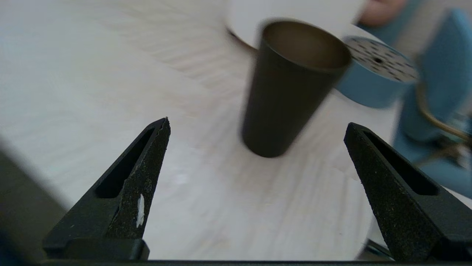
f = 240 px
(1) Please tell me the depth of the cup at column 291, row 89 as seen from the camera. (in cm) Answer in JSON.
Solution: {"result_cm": 19.0}
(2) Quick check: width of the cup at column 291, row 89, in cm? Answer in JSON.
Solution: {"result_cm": 6.5}
